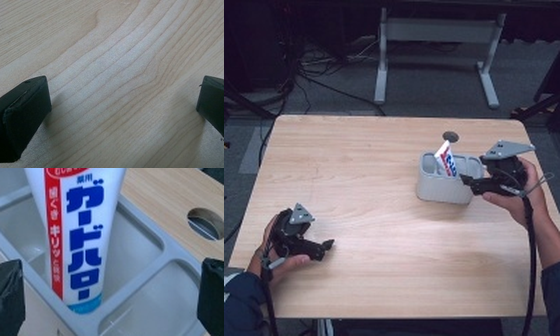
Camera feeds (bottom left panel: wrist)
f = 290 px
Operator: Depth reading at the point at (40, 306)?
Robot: About 13.3 cm
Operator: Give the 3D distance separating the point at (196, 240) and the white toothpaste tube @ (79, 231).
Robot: About 22.1 cm
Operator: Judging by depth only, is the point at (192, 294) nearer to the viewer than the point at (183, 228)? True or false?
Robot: True
